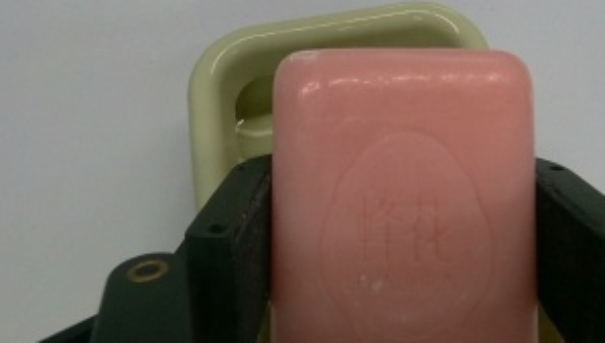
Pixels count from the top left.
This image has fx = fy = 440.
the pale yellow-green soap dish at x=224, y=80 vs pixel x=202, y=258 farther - The pale yellow-green soap dish at x=224, y=80
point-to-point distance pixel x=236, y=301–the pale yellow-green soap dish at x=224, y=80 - 3 inches
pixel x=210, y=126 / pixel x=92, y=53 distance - 3 inches
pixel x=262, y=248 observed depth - 3 inches
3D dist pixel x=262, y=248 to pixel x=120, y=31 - 5 inches
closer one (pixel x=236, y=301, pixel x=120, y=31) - Pixel x=236, y=301
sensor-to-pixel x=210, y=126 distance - 5 inches
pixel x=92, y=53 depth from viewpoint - 7 inches
